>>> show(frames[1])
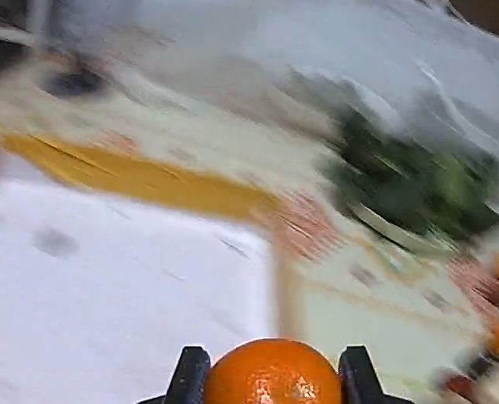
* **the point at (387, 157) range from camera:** 17.8 inches
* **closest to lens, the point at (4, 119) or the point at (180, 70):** The point at (4, 119)
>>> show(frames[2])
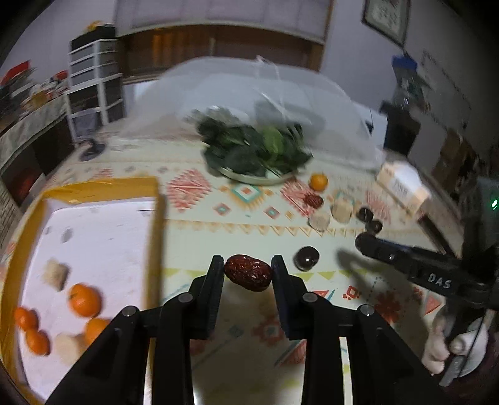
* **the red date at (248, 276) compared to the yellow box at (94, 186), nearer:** The red date
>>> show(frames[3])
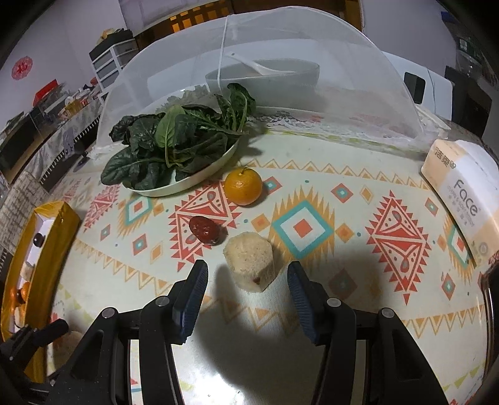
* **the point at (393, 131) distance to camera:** 6.8 inches
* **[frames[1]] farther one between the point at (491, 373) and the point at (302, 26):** The point at (302, 26)
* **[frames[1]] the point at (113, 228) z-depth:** 13.4 inches
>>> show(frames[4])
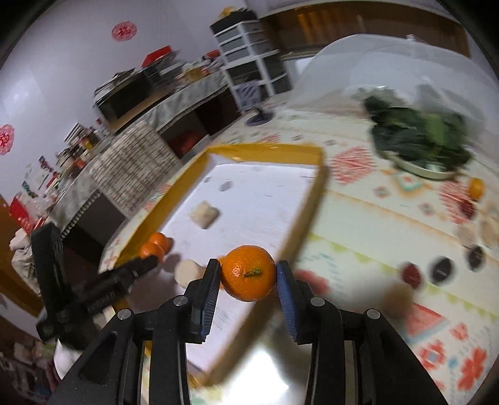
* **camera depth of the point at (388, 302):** 5.1 inches
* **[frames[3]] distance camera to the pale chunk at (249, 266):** 4.5 inches
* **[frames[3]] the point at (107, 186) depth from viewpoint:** 10.0 inches
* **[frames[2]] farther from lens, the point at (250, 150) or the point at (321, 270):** The point at (250, 150)
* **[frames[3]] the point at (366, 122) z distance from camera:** 7.5 inches
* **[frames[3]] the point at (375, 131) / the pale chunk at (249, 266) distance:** 8.8 inches
